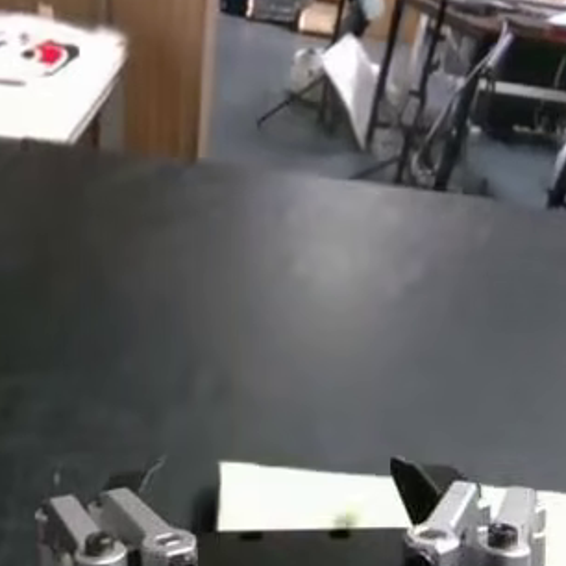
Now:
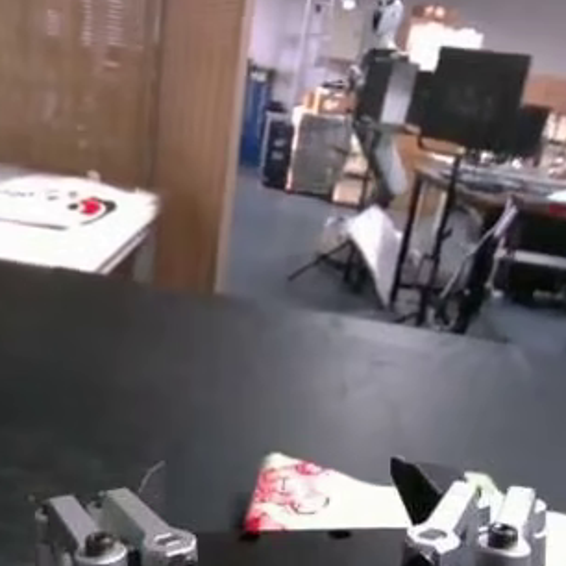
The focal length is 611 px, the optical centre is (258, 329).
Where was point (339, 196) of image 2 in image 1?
[306, 24]
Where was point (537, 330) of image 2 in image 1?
[515, 169]
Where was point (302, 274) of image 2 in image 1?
[272, 117]
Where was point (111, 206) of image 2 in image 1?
[74, 51]
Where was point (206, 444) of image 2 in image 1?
[255, 373]
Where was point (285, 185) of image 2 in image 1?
[246, 11]
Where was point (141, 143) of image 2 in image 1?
out of view
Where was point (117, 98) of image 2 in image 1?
out of view
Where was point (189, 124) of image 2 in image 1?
out of view
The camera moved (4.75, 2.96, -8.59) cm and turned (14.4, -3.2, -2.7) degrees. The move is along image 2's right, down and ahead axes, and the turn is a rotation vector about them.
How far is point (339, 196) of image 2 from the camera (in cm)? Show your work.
Match in image 1: (306, 24)
Lens distortion: small
Corrected for the turn = (306, 24) rotated by (-14.4, 3.2, 2.7) degrees = (345, 200)
Parallax in x = 345 - 339 = 6 px, too small to triangulate
Depth by eye ≈ 610.8 cm
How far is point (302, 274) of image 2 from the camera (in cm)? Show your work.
Match in image 1: (272, 117)
Lens distortion: small
Corrected for the turn = (272, 117) rotated by (-14.4, 3.2, 2.7) degrees = (311, 280)
Parallax in x = 311 - 302 = 9 px, too small to triangulate
Depth by eye ≈ 368.9 cm
